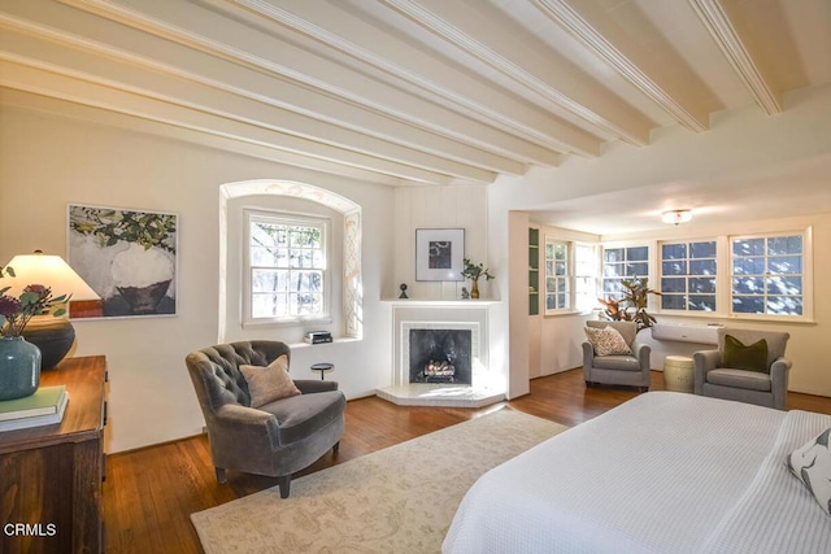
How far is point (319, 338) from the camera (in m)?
4.17
